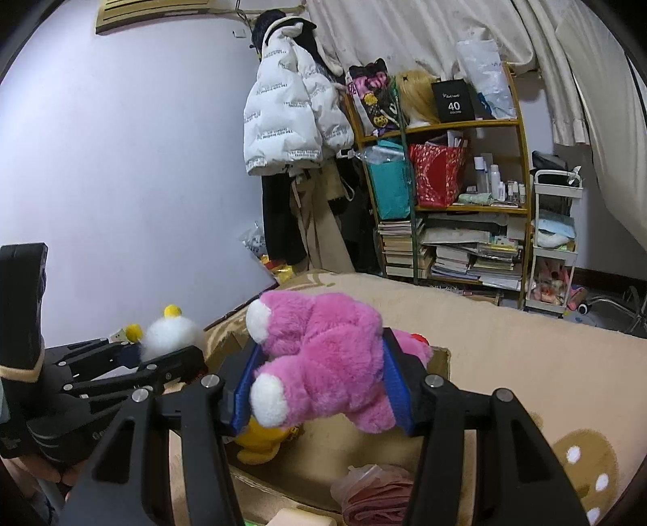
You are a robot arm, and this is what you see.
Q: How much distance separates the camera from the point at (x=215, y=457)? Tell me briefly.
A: In camera coordinates, the point at (x=215, y=457) has a depth of 0.045m.
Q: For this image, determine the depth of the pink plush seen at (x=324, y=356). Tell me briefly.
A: The camera is separated from the pink plush seen at (x=324, y=356) by 0.097m.
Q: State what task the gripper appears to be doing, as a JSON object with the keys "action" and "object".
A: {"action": "holding a toy over an open box", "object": "pink and white plush toy"}
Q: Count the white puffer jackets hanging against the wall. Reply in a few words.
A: One jacket
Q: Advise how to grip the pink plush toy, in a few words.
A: Squeeze gently around its soft body
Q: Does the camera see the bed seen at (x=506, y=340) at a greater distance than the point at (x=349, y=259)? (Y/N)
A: N
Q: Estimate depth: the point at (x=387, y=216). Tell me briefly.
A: The z-distance from the camera to the point at (x=387, y=216) is 1.038m.
